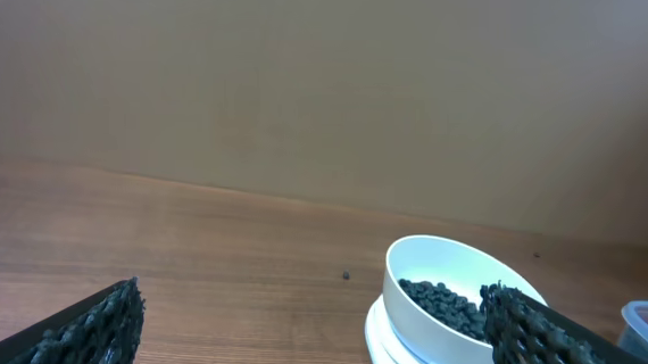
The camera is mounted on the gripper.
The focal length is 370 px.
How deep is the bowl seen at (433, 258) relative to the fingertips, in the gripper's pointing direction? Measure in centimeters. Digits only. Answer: 28.2
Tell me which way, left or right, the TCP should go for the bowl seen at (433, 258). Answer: right
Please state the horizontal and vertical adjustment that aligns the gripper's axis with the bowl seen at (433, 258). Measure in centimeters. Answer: right: 13.3; down: 21.6
